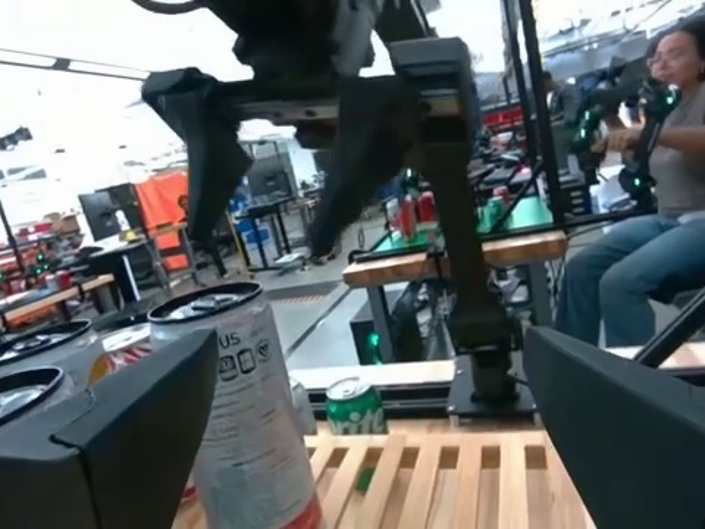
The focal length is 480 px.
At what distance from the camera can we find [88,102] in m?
4.574

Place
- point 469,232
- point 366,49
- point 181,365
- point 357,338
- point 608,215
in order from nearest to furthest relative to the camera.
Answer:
point 181,365, point 366,49, point 469,232, point 608,215, point 357,338

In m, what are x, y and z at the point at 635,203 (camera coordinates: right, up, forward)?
(1.052, 0.227, 1.810)

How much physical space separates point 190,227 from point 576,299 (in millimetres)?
1844

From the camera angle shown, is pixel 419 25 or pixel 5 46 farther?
pixel 5 46

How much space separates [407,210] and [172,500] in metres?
2.021

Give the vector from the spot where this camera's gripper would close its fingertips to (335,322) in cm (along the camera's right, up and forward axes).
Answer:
(-14.4, -44.1, 367.4)

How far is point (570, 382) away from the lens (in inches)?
3.58

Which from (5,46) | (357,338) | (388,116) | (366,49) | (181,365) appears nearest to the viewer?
(181,365)

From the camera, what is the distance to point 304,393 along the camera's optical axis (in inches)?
23.97

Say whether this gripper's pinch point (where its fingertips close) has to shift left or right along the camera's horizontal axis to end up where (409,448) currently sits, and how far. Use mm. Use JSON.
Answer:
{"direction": "right", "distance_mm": 35}

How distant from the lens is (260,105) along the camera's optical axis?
255 mm

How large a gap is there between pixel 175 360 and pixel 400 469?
28.0 cm

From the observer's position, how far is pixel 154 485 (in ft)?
0.248

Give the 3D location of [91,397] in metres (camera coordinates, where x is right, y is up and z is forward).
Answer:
(-0.039, -0.020, 0.069)

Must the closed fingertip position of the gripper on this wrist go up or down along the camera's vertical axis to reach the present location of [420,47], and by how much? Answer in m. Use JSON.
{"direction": "up", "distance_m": 0.113}

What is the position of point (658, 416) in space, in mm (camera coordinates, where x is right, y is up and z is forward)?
(45, -22, 70)

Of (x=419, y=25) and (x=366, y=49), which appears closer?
(x=366, y=49)

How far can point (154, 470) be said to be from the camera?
0.075 metres

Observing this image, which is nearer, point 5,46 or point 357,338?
point 357,338

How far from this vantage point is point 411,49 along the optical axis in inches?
8.13

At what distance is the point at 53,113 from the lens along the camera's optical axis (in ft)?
14.392

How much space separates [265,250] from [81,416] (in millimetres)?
5889

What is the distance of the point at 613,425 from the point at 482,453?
0.885 ft

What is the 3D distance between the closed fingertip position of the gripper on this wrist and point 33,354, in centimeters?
17.5

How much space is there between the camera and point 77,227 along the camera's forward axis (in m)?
4.391

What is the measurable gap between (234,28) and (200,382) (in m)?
0.199
